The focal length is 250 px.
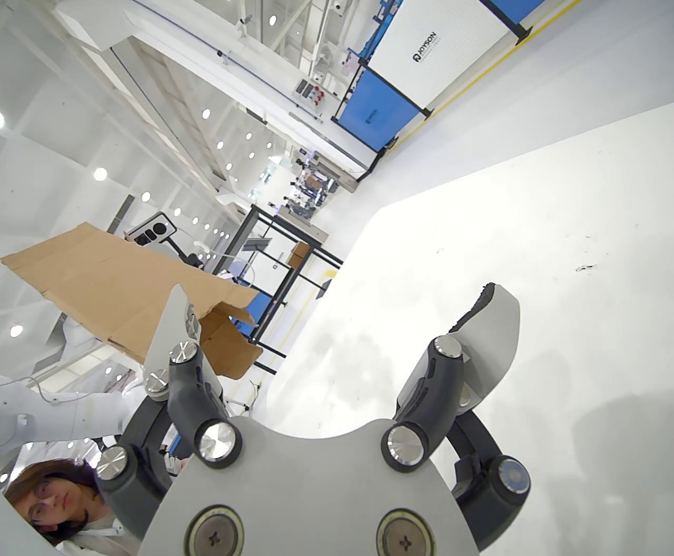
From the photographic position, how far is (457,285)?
270mm

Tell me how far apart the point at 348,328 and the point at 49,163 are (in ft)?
13.107

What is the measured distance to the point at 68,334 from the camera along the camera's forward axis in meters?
3.677

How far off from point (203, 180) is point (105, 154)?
5.309ft

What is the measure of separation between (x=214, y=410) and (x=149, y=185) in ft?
17.094

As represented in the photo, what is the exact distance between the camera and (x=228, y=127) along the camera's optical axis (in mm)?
4677

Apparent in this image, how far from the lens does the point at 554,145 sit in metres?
0.242

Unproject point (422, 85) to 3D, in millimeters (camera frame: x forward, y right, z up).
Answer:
(2444, 949, 1758)

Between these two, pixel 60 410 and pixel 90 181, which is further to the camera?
pixel 90 181

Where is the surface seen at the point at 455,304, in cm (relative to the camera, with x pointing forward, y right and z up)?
(25.8, 13.3, -4.3)

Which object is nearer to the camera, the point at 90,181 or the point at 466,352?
the point at 466,352

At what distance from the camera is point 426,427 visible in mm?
62

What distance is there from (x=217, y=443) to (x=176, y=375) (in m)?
0.031

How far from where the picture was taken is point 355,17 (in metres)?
3.855

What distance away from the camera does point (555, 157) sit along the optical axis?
0.234 metres

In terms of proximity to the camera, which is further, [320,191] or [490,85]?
[320,191]

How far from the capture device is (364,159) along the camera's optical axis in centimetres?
345.1

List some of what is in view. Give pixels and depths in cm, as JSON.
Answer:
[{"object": "brown carton", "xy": [104, 285], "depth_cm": 17.6}, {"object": "white table", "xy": [527, 209], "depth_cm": 23.4}]
